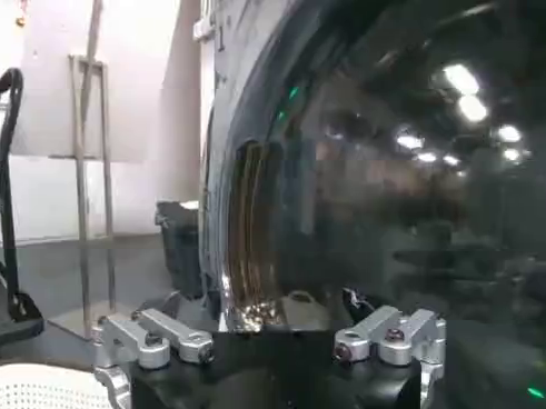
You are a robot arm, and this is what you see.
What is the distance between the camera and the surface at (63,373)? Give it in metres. Depth: 0.659 metres.
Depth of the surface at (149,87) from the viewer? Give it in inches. I'd estimate 61.2 inches.
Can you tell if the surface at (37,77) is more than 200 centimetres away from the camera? Nope.
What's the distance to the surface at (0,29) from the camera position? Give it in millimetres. Close to 2517 millimetres.
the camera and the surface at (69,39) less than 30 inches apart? Nope.
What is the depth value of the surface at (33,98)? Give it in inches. Maybe 46.5 inches.
